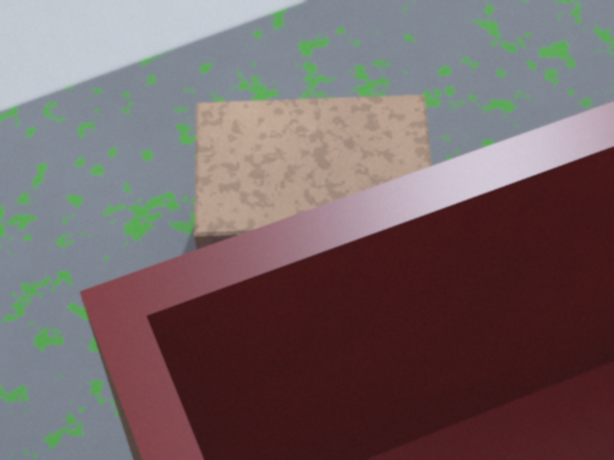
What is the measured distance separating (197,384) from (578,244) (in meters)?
0.095

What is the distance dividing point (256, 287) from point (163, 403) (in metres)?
0.033

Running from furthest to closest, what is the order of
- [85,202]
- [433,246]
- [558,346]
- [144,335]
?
[85,202]
[558,346]
[433,246]
[144,335]

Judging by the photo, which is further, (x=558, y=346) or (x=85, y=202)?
(x=85, y=202)

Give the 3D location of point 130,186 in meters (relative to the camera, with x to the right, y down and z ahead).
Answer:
(-0.056, -0.014, 0.423)

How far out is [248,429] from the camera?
323mm

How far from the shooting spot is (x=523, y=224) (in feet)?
0.963

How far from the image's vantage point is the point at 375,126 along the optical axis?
37.9cm

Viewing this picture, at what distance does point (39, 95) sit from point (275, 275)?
4.600 feet

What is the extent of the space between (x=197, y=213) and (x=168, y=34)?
1337 millimetres

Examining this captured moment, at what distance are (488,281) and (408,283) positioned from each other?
2.5cm

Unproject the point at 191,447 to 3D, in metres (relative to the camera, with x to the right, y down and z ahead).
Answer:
(-0.021, 0.040, 0.246)

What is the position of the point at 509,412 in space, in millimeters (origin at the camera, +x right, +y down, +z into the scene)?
(57, 51, 376)

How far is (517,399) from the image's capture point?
1.240 ft

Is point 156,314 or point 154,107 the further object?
point 154,107

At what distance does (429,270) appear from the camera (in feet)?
0.962

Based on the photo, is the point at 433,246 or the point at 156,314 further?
the point at 433,246

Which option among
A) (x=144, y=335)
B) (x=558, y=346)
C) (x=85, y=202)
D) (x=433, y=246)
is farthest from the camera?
(x=85, y=202)

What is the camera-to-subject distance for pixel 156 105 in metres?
0.441

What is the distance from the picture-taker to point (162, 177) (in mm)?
425

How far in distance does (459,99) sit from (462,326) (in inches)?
5.29

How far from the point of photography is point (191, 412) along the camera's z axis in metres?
0.303

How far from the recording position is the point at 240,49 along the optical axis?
45.3cm
